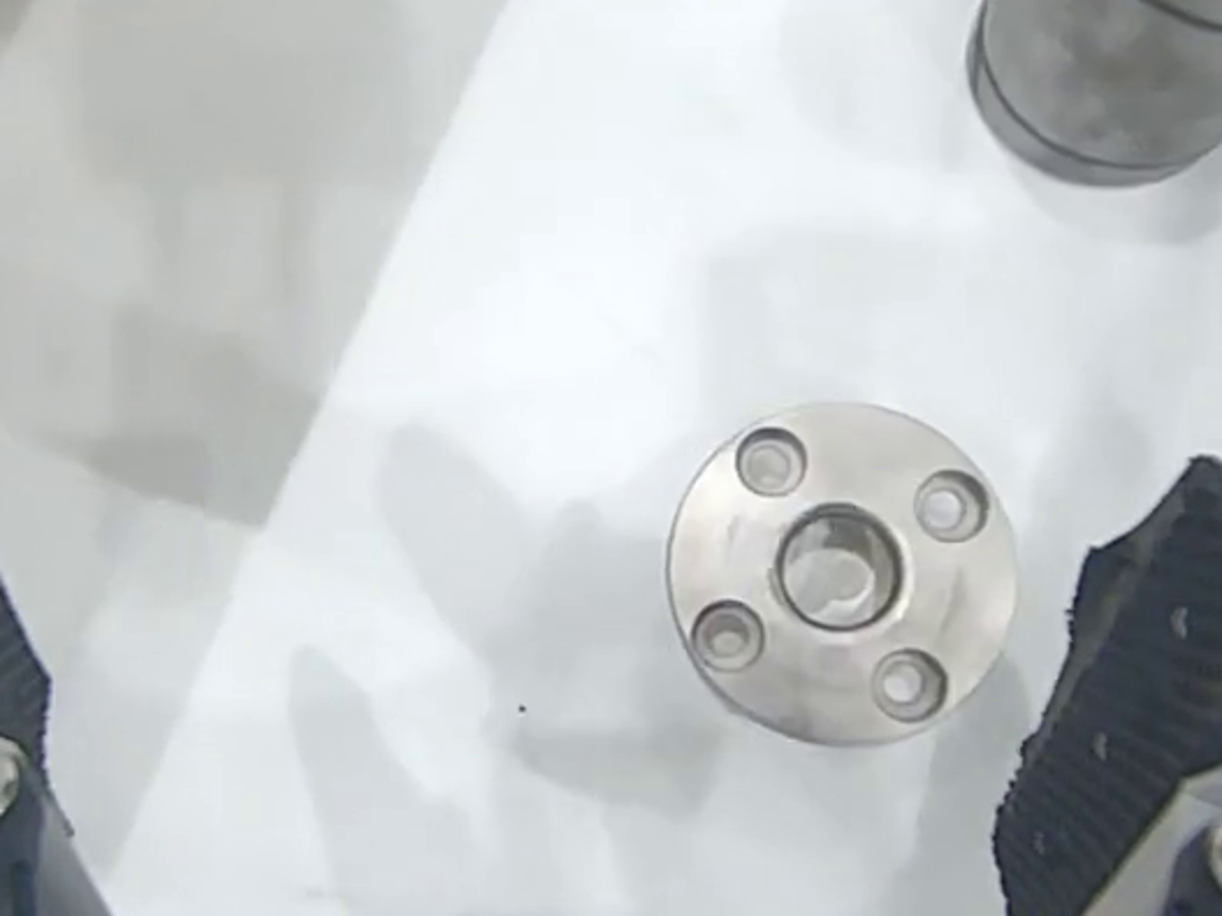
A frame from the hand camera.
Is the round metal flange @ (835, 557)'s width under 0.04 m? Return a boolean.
false

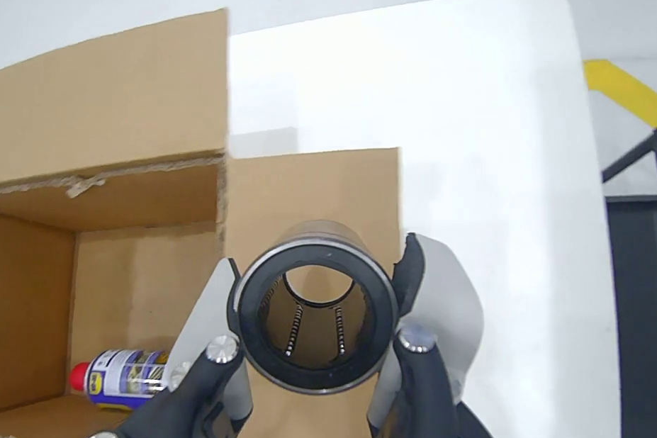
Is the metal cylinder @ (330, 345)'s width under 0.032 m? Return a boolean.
false

